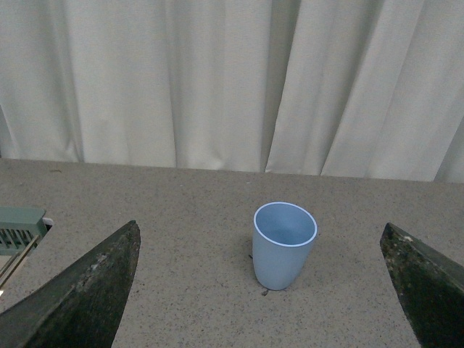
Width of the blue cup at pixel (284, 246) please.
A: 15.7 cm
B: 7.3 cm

B

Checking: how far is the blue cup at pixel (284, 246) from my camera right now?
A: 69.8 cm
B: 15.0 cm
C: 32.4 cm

C

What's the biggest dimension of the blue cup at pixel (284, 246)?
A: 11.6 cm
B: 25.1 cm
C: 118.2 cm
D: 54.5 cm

A

